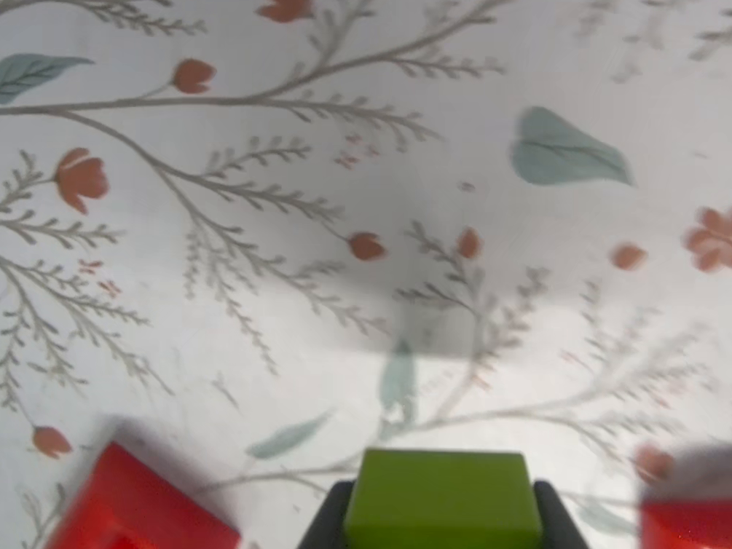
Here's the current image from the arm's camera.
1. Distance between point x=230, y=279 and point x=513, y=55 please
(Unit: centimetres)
9.5 cm
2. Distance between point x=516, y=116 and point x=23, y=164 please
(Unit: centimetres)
13.6 cm
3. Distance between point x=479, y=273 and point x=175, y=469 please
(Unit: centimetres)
10.6 cm
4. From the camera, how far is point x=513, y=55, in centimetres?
11.7 cm
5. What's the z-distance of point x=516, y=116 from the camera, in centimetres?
12.0 cm
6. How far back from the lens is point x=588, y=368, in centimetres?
13.0 cm
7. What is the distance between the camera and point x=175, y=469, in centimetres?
16.1 cm
